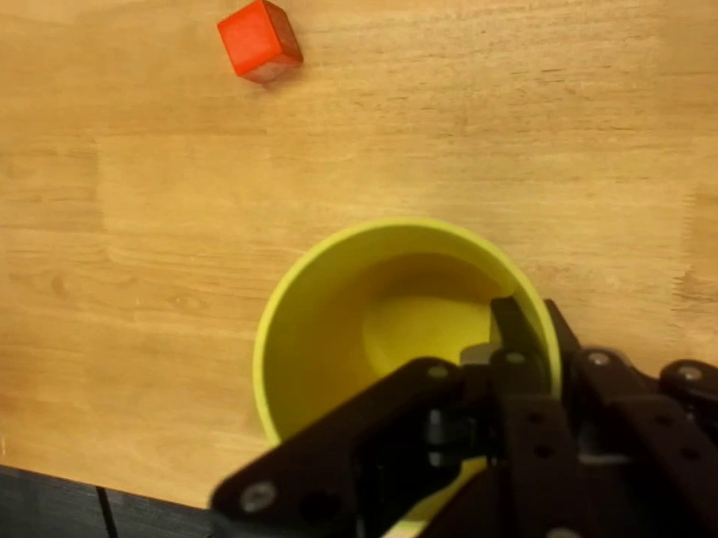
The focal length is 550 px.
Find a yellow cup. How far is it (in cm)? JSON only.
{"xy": [315, 351], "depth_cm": 18.2}
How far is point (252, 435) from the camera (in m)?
0.427
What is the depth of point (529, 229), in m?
0.343
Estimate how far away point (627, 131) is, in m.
0.319
